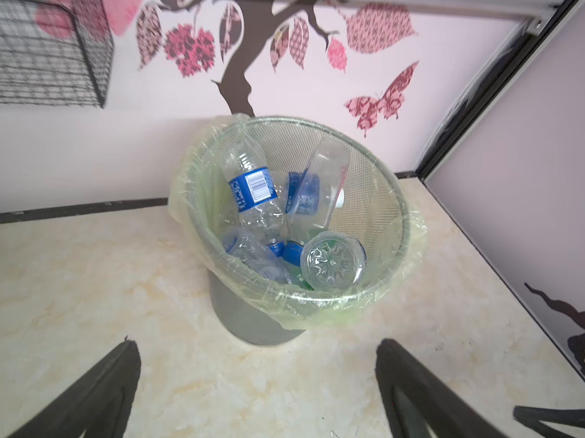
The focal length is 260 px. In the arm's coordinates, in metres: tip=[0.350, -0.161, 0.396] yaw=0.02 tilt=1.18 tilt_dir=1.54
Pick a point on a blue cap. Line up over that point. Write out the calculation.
Blue cap: at (292, 251)
Where the gripper would land: (223, 424)
Offset right in the picture ≈ 0.073 m
Offset up in the picture ≈ 0.156 m
Picture right, in the arm's axes = (cos(yaw), sin(yaw)) = (cos(0.02), sin(0.02)) = (1.000, 0.020)
Picture up, in the arm's axes = (-sin(yaw), cos(yaw)) = (-0.020, 1.000)
Move = offset right · picture right + offset up · picture up = 0.073 · (1.000, 0.020) + 0.156 · (-0.020, 1.000) = (0.070, 0.157) m
New position = tip + move = (0.350, -0.161) + (0.070, 0.157) = (0.420, -0.004) m
Length of the move = √(0.070² + 0.157²) = 0.172 m
Lined up before moving (within 0.02 m)? 0.172 ≥ 0.02, so no
